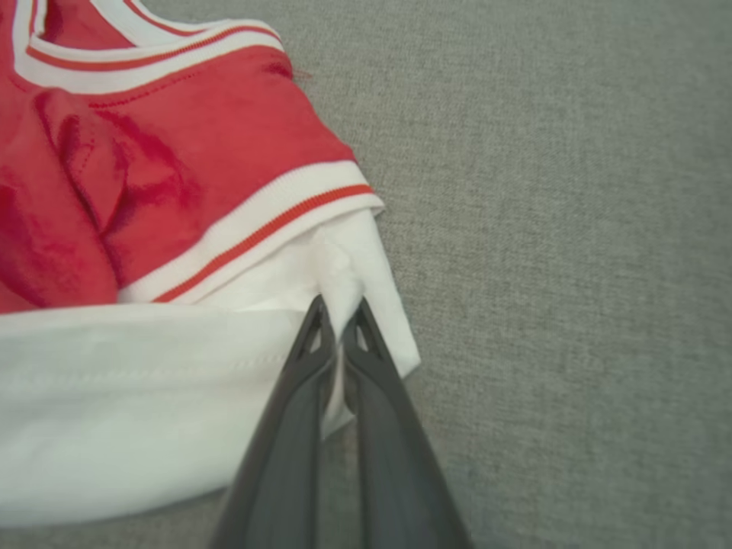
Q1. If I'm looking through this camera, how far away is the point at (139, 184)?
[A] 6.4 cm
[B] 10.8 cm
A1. [B]

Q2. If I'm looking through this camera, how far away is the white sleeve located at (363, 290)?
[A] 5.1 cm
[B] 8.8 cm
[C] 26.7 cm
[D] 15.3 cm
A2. [B]

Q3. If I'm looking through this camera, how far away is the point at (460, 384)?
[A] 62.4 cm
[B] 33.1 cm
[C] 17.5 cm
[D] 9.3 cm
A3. [D]

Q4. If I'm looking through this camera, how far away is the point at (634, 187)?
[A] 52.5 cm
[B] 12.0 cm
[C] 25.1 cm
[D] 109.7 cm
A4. [B]

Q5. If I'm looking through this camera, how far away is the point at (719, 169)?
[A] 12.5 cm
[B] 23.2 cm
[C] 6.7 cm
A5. [A]

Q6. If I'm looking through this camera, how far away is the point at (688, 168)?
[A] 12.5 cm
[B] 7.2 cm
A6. [A]

